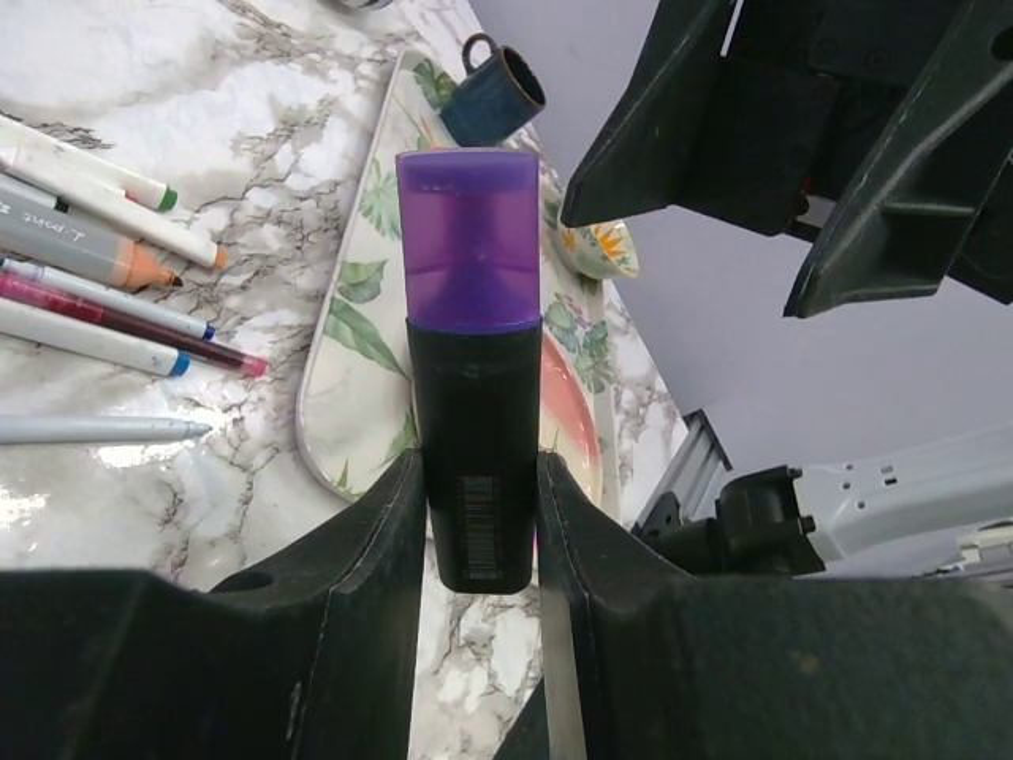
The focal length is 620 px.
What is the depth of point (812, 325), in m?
0.731
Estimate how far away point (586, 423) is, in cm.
53.3
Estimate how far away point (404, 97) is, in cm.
53.2
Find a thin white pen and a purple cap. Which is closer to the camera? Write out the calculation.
Thin white pen: at (22, 428), depth ≈ 22.2 cm
Purple cap: at (469, 201), depth ≈ 10.7 cm
Depths: 10.7 < 22.2
Closer: purple cap
